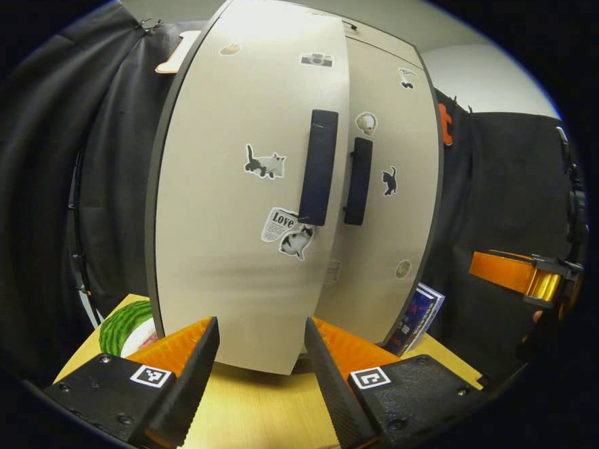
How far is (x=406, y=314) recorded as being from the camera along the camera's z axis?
48.3cm

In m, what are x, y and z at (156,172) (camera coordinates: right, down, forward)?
(-0.182, -0.080, 0.229)

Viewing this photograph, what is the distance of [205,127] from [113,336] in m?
0.48

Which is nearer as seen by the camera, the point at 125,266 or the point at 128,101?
the point at 128,101

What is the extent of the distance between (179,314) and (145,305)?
25.0 cm

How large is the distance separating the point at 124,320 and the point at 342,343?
0.47 meters

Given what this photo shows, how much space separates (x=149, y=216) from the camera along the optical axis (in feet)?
0.78

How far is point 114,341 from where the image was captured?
0.25m

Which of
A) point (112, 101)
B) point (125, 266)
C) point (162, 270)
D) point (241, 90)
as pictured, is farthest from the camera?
point (125, 266)

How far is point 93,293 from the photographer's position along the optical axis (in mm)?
448

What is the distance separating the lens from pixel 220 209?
0.769ft

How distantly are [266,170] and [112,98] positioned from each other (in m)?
0.66

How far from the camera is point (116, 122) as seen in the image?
0.41 meters

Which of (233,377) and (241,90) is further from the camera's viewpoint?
(233,377)

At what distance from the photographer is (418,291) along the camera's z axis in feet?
1.51

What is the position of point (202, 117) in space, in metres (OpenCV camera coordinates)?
(-0.113, -0.151, 0.217)

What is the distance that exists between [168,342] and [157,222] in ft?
0.68

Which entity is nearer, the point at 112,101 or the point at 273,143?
the point at 273,143

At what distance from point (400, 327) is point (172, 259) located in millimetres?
587

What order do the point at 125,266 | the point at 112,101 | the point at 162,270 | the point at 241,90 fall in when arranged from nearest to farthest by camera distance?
the point at 241,90, the point at 162,270, the point at 112,101, the point at 125,266

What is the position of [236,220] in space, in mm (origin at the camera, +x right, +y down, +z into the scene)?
(-71, -6, 236)

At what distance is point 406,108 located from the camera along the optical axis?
0.924ft

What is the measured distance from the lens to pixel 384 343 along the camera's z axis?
0.41m
